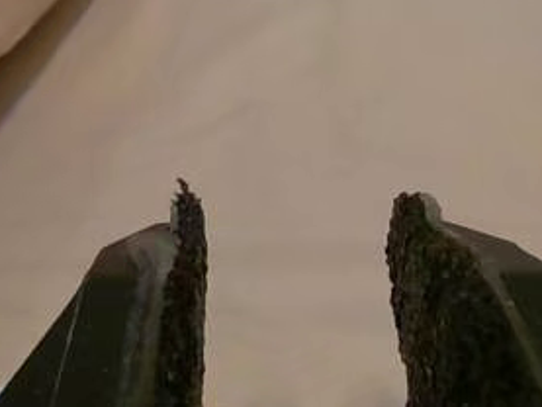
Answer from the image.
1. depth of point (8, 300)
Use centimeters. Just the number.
31.6
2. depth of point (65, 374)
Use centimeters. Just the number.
6.9
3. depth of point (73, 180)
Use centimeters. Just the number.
34.2
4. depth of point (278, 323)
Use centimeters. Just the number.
26.2
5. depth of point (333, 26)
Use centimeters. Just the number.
34.2
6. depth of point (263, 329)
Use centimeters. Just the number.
26.3
